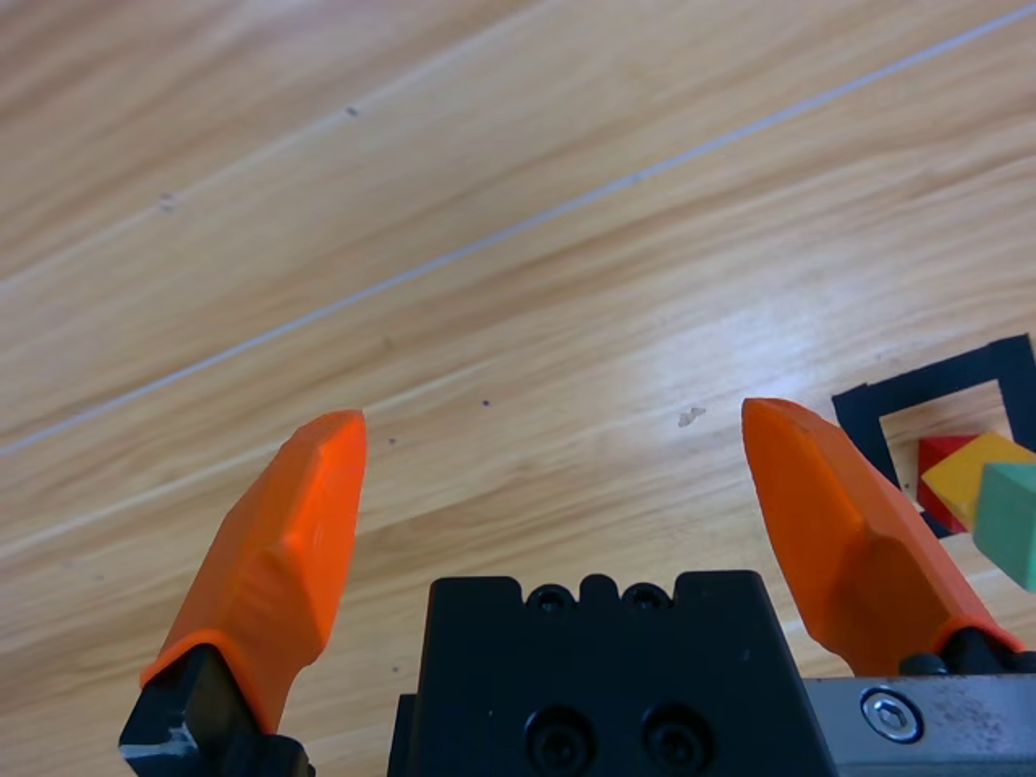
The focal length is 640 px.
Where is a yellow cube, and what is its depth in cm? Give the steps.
Pixel: (955, 478)
Edge pixels: (946, 503), (1009, 440)
Apparent span = sqrt((1009 - 946)^2 + (503 - 440)^2) = 89 px
Actual span ≈ 4.3 cm
Distance from the camera = focal length * actual span / apparent span = 640 * 4.3 / 89 = 30.9 cm
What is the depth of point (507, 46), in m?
0.34
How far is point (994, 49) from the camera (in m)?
0.31
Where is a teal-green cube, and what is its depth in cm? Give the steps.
Pixel: (1006, 518)
Edge pixels: (1005, 463), (1005, 570)
Apparent span = 570 - 463 = 107 px
Actual span ≈ 4.5 cm
Distance from the camera = focal length * actual span / apparent span = 640 * 4.5 / 107 = 26.9 cm
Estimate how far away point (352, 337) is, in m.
0.40
